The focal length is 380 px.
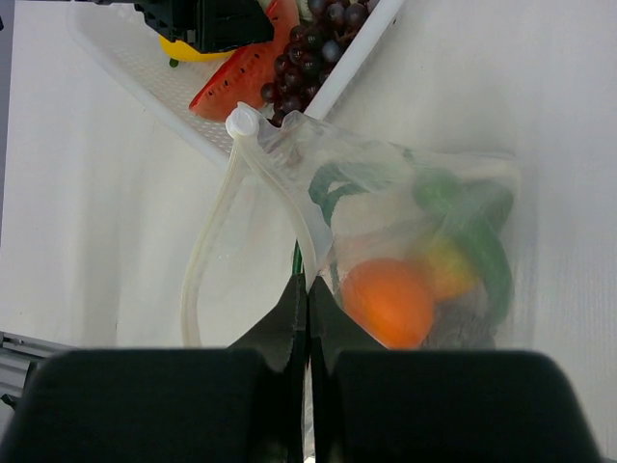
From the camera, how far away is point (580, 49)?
1.050 ft

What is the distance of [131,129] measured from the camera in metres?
0.52

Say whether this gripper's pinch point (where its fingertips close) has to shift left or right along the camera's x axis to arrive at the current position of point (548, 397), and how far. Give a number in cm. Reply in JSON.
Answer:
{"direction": "right", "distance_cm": 2.2}

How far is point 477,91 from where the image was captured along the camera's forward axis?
1.153ft

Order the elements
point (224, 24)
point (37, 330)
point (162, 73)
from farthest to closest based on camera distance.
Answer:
1. point (37, 330)
2. point (162, 73)
3. point (224, 24)

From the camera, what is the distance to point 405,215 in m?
0.33

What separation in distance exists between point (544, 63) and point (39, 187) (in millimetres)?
704

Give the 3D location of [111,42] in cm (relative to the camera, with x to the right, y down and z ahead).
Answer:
(-23.1, -22.1, 42.8)

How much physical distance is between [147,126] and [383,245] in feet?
1.26

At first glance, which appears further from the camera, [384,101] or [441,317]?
[384,101]

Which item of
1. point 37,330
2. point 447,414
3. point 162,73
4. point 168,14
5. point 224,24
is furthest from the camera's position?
point 37,330

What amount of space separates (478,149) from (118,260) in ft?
1.56

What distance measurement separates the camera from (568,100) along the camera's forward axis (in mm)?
322

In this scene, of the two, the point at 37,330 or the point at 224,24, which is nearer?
the point at 224,24

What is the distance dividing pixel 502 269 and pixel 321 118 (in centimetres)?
20.3

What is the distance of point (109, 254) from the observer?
0.53 metres

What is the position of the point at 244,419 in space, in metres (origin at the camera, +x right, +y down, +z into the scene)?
(-0.006, 0.017, 0.034)

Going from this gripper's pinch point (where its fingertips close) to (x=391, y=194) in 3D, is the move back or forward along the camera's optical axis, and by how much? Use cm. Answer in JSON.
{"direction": "forward", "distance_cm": 18.1}

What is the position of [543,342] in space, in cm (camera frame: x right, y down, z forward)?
(19.9, 9.2, 32.2)

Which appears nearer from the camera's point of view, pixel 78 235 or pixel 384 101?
pixel 384 101

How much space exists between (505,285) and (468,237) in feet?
0.18

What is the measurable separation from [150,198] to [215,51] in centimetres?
26.8

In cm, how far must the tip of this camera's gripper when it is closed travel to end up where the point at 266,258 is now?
28.7

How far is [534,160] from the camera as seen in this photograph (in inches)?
13.01

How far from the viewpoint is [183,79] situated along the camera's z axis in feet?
1.53

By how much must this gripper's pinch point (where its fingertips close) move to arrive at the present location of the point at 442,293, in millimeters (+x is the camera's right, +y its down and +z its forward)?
(107, 28, 156)

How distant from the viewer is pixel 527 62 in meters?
0.34
